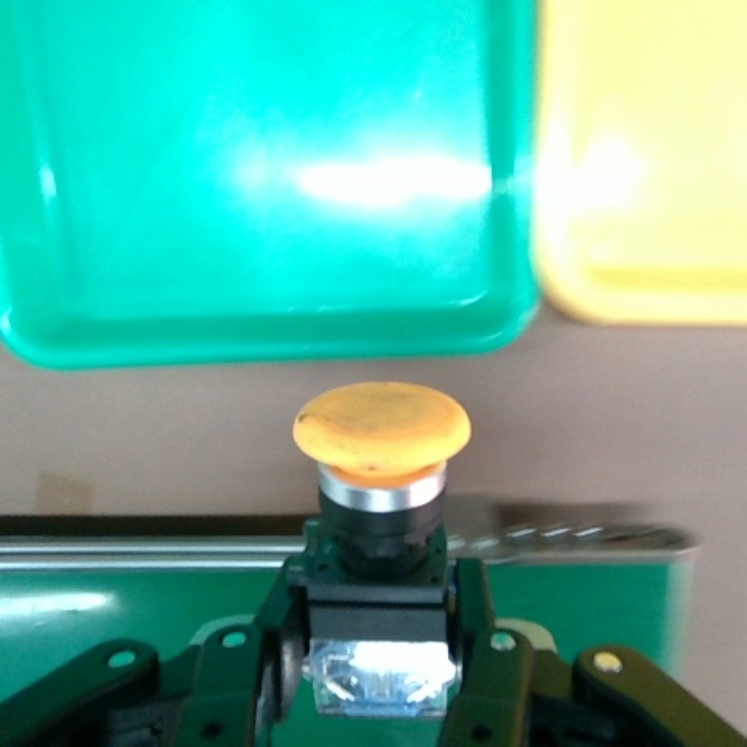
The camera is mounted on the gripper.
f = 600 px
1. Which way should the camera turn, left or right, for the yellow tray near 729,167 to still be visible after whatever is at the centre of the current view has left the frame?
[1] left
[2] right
2
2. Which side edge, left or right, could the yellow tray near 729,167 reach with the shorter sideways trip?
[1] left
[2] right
2
